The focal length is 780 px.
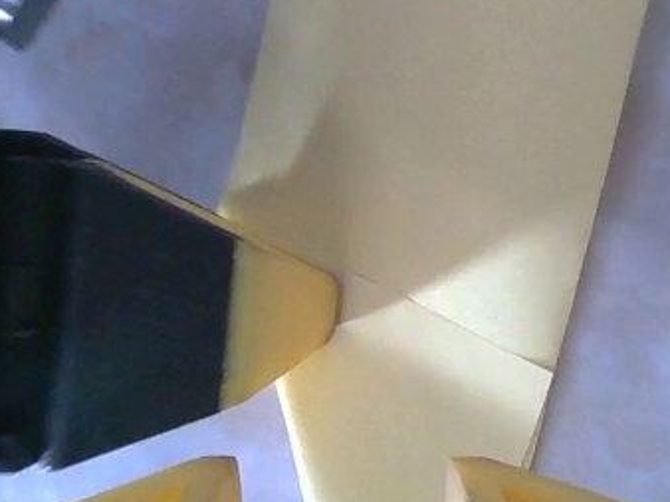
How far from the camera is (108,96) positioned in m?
0.237

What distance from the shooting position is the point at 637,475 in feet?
0.497

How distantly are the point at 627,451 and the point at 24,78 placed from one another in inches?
8.54

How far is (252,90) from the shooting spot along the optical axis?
204 millimetres

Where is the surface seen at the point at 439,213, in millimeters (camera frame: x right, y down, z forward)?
(23, -9, 174)

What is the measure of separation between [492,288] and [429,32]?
59mm

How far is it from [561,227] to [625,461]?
4.7 cm

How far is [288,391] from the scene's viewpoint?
0.198m

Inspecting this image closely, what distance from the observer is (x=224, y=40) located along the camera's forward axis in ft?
0.687

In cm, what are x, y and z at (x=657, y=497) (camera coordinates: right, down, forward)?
(6.1, 4.6, 14.9)

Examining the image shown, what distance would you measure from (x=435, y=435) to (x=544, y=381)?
0.094ft

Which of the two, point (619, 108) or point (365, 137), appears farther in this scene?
point (365, 137)

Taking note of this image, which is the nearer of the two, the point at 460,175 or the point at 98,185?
the point at 98,185

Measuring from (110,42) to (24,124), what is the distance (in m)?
0.047

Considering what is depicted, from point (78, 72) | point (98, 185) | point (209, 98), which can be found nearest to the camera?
point (98, 185)

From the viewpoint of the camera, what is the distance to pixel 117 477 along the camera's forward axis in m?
0.234

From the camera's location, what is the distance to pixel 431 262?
176mm

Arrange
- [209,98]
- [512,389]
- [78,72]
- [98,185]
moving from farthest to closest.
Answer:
[78,72], [209,98], [512,389], [98,185]

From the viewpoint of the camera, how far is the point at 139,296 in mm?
149

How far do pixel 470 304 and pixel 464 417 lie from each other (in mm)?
24

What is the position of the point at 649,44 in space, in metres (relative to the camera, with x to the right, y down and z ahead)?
(0.061, -0.040, 0.148)

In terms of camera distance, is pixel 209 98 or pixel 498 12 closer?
pixel 498 12

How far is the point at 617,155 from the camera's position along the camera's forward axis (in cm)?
15.2
